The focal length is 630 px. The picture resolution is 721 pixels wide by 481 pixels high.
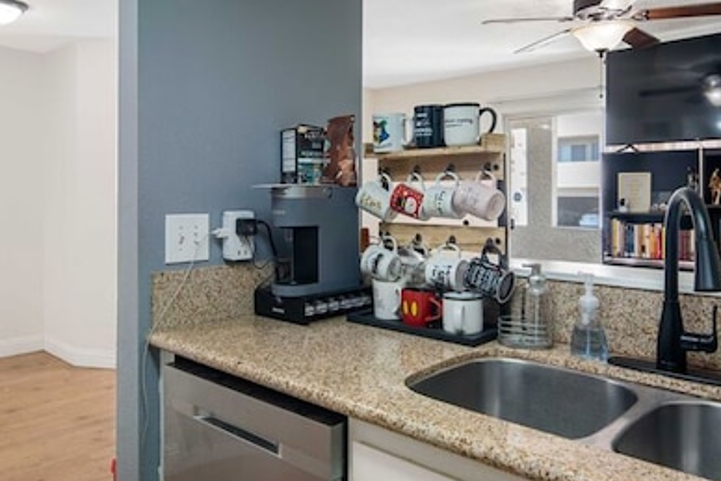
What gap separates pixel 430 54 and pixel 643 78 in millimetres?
1654

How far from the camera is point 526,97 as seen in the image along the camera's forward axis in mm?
5566

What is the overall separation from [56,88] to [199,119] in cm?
368

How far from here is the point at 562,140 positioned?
5420 millimetres

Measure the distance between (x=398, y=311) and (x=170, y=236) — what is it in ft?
2.05

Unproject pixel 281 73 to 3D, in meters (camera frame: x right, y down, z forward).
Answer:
(-0.24, -0.50, 1.90)

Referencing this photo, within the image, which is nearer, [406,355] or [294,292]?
[406,355]

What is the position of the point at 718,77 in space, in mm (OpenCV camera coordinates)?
(2315, -1052, 4140)

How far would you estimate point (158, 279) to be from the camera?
1581mm

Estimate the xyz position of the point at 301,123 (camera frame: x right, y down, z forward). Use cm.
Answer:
(-18, -36, 196)

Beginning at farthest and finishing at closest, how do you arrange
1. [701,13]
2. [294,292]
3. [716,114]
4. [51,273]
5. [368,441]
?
1. [51,273]
2. [716,114]
3. [701,13]
4. [294,292]
5. [368,441]

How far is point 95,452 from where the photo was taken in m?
2.95

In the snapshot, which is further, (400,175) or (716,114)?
(400,175)

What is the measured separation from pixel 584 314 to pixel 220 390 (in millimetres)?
800

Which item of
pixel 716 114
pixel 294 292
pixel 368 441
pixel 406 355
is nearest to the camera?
pixel 368 441

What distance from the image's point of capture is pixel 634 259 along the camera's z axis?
4.46 metres

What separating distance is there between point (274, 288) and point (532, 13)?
124 inches

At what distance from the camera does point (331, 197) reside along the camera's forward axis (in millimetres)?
1785

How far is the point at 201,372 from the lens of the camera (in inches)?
55.8

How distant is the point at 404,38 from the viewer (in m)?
4.69

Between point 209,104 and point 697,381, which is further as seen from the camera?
point 209,104

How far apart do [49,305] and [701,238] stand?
4.88 meters

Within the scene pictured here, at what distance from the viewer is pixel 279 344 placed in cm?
142
